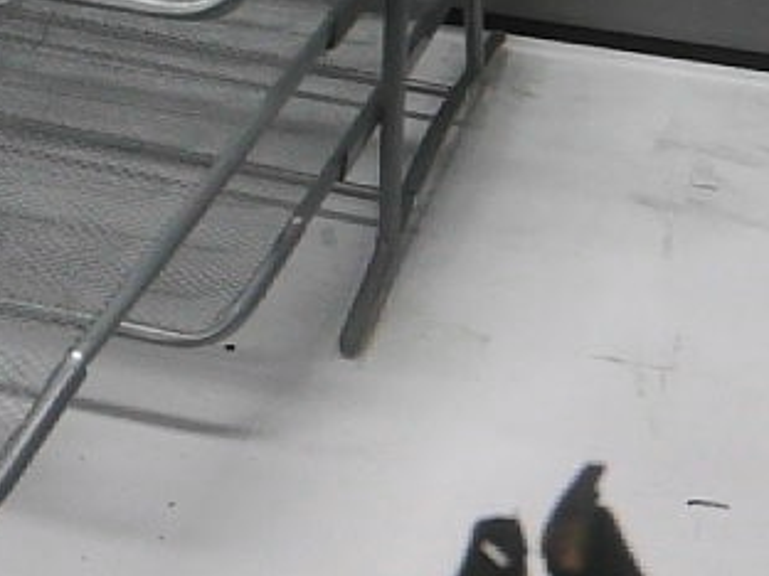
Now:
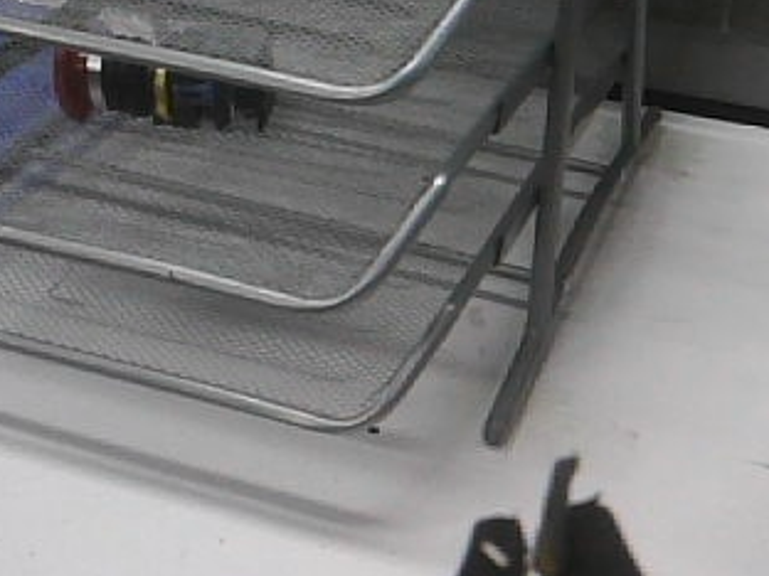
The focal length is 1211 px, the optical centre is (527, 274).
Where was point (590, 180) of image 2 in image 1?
[434, 102]
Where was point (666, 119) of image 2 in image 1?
[509, 42]
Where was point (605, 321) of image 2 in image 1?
[454, 234]
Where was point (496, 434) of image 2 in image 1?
[352, 345]
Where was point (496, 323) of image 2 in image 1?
[347, 242]
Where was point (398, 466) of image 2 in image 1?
[255, 379]
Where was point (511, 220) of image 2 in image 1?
[353, 139]
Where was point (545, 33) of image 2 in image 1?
out of view
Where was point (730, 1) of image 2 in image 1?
out of view
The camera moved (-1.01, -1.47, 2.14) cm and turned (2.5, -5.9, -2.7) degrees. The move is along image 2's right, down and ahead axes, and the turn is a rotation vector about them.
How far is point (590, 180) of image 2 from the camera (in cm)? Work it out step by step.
Match in image 1: (434, 102)
Lens distortion: small
With the camera's turn undone = (434, 102) rotated by (-2.5, 5.9, 2.7) degrees = (566, 155)
Shift in y = 155 − 180 = -25 px
Pixels from centre = 155 − 274 = -119 px
Depth = (focal length × move down − pixels from centre × move ahead) ÷ shift = (1211 × (-1.47) − (-119) × 2.14) ÷ (-25) = (-1780.17 − (-254.66)) ÷ (-25) = -1525.51 ÷ (-25) = 61.0 cm
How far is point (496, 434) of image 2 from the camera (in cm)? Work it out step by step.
Match in image 1: (352, 345)
Lens distortion: small
With the camera's turn undone = (352, 345) rotated by (-2.5, 5.9, 2.7) degrees = (473, 392)
Shift in y = 392 − 434 = -42 px
Pixels from centre = 392 − 274 = 118 px
Depth = (focal length × move down − pixels from centre × move ahead) ÷ shift = (1211 × (-1.47) − 118 × 2.14) ÷ (-42) = (-1780.17 − 252.52) ÷ (-42) = -2032.69 ÷ (-42) = 48.4 cm
